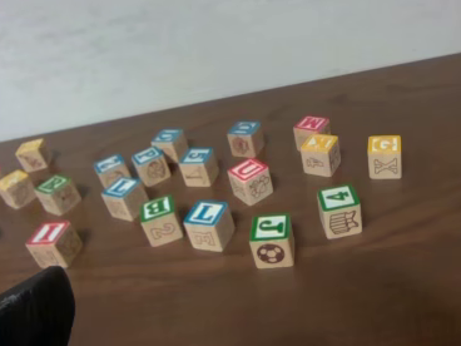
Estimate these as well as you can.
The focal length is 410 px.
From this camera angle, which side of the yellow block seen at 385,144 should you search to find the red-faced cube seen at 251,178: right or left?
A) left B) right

A) left

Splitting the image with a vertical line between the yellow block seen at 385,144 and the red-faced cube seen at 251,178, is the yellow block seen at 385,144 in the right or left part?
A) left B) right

B) right

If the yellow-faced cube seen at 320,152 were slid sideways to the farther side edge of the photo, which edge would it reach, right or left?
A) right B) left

B) left

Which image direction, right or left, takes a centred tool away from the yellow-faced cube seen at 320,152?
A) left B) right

A) left

